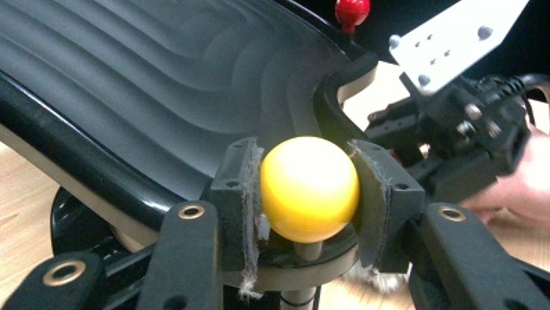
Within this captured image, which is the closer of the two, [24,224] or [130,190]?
[130,190]

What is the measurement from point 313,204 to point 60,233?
0.23 metres

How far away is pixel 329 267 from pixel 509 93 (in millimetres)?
139

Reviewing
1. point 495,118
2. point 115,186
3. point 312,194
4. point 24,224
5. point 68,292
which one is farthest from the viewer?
point 24,224

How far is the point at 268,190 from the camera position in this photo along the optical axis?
87 mm

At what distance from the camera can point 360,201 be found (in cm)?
9.0

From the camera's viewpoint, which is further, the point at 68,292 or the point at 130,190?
the point at 130,190

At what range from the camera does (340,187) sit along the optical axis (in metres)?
0.09

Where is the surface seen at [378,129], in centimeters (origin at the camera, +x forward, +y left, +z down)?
(23.4, -8.1, -2.0)

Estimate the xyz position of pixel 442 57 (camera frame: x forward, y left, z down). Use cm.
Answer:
(15.7, -8.8, -5.1)

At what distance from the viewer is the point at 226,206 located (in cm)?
7.3

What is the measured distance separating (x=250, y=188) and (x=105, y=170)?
6.9cm

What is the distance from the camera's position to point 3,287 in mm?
203

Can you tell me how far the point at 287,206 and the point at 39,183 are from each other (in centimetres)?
30.1

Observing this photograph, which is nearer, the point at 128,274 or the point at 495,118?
the point at 128,274

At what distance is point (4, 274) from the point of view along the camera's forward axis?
20.9 cm

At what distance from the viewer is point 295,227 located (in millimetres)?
85

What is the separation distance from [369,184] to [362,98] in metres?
0.38

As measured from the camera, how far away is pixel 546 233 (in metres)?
0.25

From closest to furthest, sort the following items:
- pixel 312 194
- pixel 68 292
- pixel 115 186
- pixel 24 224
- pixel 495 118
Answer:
pixel 68 292, pixel 312 194, pixel 115 186, pixel 495 118, pixel 24 224

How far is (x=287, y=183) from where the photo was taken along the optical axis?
0.09 m

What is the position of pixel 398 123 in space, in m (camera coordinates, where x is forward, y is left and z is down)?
(0.223, -0.092, -0.023)
